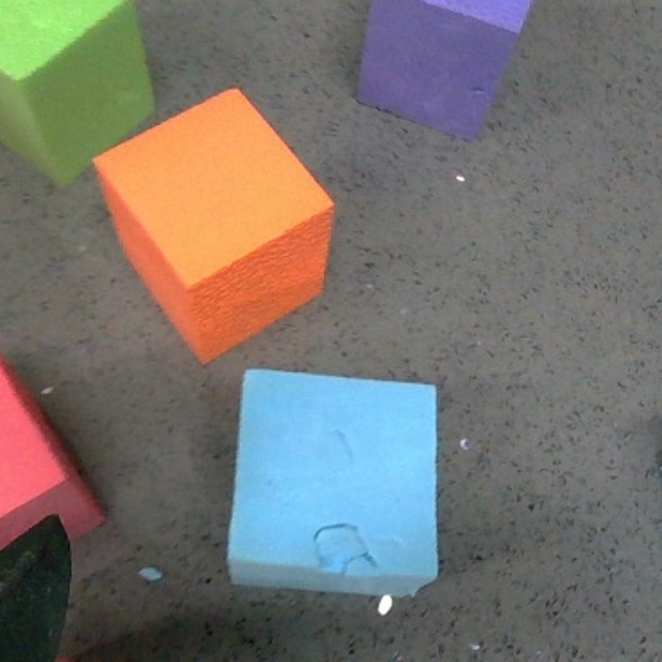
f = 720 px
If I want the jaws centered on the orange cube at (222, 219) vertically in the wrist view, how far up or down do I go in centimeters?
That's 0.6 centimeters up, gripper frame.
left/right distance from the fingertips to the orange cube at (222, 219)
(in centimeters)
From here, 3.4 centimeters to the left.
